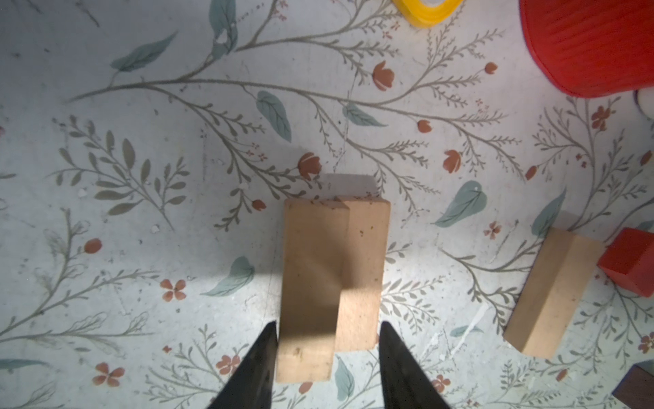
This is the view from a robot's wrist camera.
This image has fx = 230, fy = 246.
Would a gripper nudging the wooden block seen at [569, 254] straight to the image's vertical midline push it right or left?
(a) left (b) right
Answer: a
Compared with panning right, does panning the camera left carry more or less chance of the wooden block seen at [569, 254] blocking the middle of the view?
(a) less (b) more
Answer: a
